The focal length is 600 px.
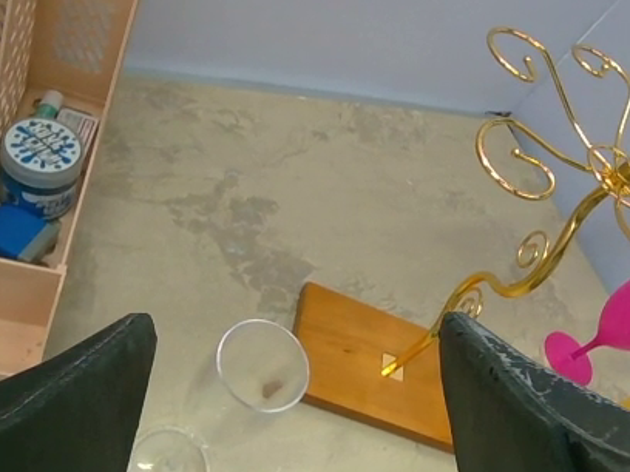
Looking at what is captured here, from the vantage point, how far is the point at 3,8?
1.764 ft

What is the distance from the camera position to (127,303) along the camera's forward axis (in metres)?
0.540

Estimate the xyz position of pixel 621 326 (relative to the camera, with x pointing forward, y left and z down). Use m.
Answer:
(0.653, -0.338, 0.100)

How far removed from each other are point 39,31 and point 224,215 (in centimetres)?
24.8

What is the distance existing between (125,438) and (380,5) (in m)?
0.735

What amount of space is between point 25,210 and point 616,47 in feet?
2.803

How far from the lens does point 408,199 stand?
792 millimetres

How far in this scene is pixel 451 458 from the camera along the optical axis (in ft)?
1.952

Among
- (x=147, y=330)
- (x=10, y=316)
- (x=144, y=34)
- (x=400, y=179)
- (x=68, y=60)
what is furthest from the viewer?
(x=400, y=179)

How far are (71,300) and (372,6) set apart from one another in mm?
515

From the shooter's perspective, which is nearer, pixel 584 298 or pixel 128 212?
pixel 128 212

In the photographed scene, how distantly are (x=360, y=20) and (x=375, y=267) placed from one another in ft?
1.084

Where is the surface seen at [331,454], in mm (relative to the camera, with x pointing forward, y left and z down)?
(543, -15, 196)

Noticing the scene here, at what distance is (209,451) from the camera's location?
498 millimetres

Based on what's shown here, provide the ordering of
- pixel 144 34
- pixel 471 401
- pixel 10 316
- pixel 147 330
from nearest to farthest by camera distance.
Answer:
pixel 471 401, pixel 147 330, pixel 10 316, pixel 144 34

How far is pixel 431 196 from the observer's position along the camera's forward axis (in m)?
0.819

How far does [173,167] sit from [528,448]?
0.603 meters

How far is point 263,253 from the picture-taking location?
0.636 metres

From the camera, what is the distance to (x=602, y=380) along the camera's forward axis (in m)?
0.761

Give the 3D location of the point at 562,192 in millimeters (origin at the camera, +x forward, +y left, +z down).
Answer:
(974, -407, -72)

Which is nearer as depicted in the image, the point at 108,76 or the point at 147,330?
the point at 147,330

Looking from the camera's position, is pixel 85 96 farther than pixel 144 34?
No

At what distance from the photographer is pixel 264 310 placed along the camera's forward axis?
598mm
